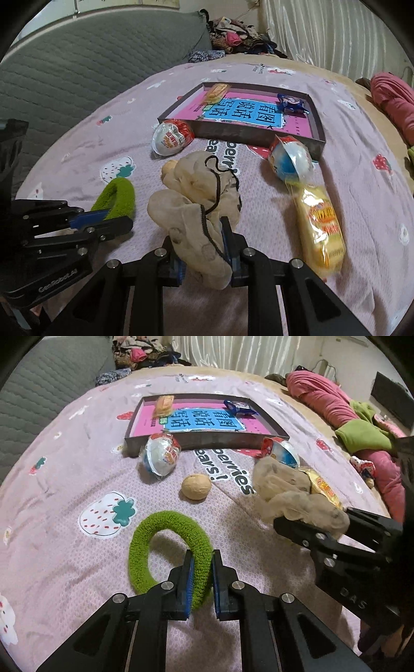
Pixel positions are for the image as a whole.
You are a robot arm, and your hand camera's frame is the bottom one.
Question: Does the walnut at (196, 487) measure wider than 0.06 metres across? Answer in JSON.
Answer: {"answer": false}

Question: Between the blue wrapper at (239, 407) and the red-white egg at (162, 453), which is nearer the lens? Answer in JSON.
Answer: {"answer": "red-white egg"}

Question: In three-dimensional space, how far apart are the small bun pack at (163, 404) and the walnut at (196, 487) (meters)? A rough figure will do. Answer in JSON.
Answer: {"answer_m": 0.27}

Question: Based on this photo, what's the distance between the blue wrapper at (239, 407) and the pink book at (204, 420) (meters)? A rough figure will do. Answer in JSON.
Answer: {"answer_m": 0.10}

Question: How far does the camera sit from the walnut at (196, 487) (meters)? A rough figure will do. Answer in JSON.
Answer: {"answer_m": 0.17}

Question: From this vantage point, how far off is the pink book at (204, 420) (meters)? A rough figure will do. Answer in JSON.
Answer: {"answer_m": 0.30}

